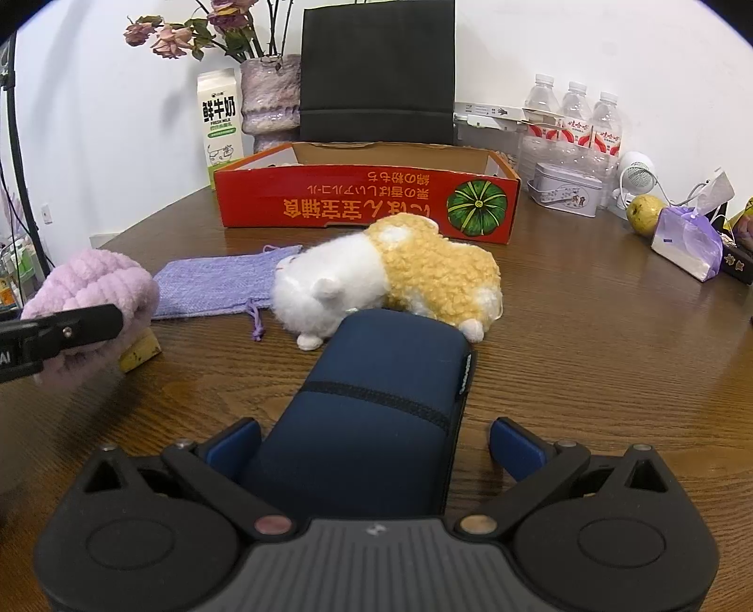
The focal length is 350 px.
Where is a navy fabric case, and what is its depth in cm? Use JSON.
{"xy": [376, 414], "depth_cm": 11.7}
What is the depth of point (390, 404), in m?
0.121
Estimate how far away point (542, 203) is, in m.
0.461
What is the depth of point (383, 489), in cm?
9.8
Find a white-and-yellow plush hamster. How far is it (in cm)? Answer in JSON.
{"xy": [390, 278], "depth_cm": 19.9}
